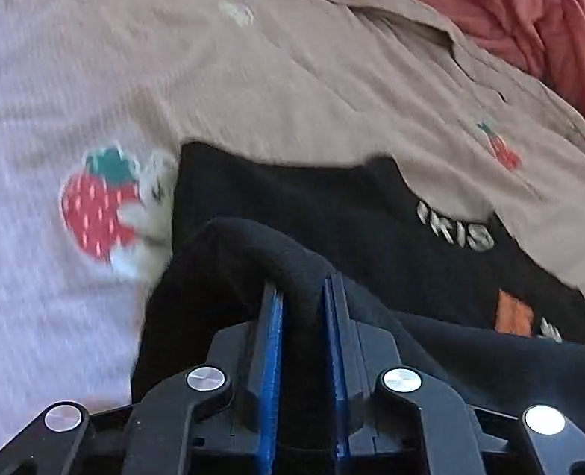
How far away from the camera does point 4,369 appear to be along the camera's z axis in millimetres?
165

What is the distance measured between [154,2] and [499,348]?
342mm

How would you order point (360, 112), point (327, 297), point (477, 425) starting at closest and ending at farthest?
point (477, 425)
point (327, 297)
point (360, 112)

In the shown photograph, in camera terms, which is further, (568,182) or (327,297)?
(568,182)

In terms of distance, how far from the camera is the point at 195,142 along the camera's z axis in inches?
10.11

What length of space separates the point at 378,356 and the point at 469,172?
37.3 cm

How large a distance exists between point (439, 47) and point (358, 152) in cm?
26.3

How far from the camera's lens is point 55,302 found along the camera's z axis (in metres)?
0.19

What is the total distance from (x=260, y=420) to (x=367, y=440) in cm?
1.8

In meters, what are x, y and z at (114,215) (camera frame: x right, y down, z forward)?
(-0.095, -0.010, 0.232)

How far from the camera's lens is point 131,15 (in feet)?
1.00

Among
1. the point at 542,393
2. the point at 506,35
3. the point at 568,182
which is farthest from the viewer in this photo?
the point at 506,35

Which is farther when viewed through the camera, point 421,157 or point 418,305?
point 421,157

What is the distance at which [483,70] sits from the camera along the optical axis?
0.54 metres

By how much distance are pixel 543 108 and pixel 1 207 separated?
651mm

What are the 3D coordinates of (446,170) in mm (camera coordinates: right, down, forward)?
(137, -58, 391)

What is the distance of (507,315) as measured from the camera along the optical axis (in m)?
0.32

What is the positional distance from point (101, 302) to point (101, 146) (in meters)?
0.09

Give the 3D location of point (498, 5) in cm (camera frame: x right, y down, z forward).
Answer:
(29.5, -32.2, 54.4)

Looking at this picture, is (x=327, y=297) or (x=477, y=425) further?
(x=327, y=297)

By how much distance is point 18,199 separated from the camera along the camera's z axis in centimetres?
20.7

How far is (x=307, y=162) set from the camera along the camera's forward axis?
31.8 centimetres

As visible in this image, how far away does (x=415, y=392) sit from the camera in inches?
2.93
